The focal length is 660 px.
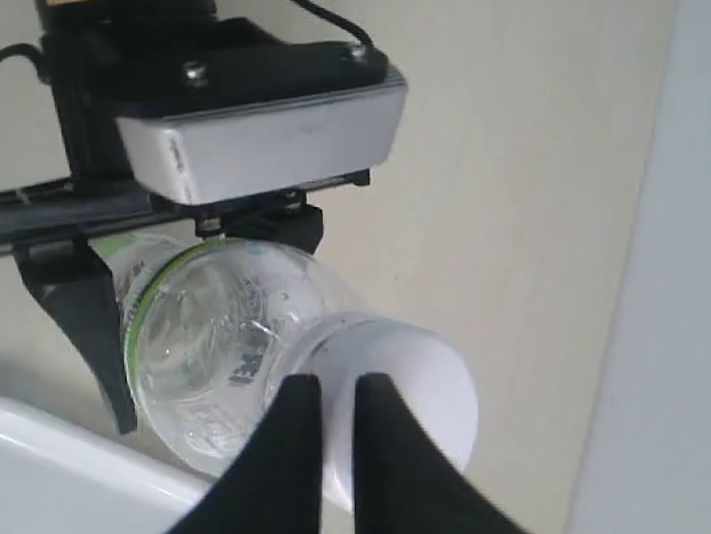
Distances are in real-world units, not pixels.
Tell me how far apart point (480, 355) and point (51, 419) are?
29.1 cm

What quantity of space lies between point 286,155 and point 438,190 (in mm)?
326

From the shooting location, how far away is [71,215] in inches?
7.03

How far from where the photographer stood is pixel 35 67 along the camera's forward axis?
315mm

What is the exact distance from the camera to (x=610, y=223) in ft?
1.90

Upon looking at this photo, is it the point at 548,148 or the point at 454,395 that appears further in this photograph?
the point at 548,148

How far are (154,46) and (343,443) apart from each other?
0.12 meters

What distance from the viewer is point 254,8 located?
38.5cm

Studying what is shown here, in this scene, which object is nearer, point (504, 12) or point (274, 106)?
point (274, 106)

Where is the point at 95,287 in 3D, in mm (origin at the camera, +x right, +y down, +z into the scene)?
(-73, 6, 183)

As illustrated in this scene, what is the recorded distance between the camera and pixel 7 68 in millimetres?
308

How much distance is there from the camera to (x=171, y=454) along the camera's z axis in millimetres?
336

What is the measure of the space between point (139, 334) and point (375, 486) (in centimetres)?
11.6

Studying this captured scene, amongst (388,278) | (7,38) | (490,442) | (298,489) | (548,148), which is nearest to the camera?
(298,489)

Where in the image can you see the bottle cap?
(422, 387)

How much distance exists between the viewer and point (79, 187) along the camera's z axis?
0.593ft

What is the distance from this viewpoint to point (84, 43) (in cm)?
17.0

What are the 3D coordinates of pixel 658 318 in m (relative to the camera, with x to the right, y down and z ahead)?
(0.244, 0.041, 0.546)
